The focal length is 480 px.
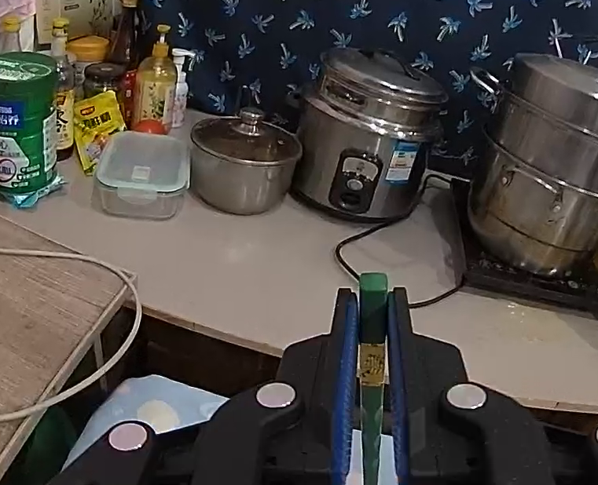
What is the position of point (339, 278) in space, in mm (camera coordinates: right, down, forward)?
(58, 52, 704)

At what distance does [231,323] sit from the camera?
0.58m

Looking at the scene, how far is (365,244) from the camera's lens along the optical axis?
791mm

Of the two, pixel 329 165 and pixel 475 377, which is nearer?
pixel 475 377

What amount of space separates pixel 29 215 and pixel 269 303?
390 mm

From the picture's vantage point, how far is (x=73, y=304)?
1.671 feet

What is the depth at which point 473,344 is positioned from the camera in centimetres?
62.6

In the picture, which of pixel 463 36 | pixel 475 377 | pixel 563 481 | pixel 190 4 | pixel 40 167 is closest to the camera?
pixel 563 481

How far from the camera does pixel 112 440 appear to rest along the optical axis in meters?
0.07

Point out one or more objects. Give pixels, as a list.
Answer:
- green tapered chopstick (372, 419)

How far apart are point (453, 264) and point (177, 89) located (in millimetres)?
634

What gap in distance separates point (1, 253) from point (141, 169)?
0.26 metres

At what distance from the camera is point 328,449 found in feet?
0.25

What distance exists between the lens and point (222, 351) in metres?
0.64

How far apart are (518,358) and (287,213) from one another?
17.39 inches

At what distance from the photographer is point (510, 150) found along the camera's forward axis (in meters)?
0.67

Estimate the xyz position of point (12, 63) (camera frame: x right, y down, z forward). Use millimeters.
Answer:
(-436, -241, 590)

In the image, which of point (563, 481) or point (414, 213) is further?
point (414, 213)
